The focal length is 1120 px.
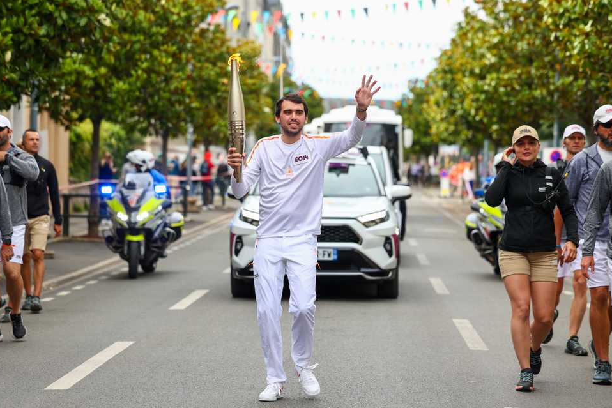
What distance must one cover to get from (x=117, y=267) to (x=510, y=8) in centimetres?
1442

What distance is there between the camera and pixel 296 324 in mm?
7072

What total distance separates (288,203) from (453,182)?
160 feet

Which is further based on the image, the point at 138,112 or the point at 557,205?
the point at 138,112

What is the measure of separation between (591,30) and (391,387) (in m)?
9.31

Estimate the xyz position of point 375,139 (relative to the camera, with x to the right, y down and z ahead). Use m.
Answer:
(1.77, -1.65, 28.75)

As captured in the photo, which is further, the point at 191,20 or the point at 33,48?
the point at 191,20

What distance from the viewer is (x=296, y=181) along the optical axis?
7.05m

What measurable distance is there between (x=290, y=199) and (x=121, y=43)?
17.6 metres

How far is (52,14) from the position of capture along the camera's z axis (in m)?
13.7

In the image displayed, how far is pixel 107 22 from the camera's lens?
29.4 metres

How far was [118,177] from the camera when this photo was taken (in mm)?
38717

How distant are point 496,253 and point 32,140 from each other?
7092mm

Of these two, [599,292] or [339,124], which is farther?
[339,124]

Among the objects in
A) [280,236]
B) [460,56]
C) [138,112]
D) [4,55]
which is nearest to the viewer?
[280,236]

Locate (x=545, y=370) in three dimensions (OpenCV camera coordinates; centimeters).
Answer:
(180, 125, 845)

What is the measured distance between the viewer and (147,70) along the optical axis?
2613 cm

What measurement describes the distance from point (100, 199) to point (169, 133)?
230 inches

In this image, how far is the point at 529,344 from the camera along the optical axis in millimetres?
7557

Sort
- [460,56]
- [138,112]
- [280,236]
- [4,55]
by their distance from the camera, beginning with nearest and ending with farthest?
[280,236], [4,55], [138,112], [460,56]

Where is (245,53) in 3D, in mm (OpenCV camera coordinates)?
(-451, -1123, 8399)

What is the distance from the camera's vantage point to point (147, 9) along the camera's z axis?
2715 centimetres

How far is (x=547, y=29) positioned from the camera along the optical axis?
27.4 meters
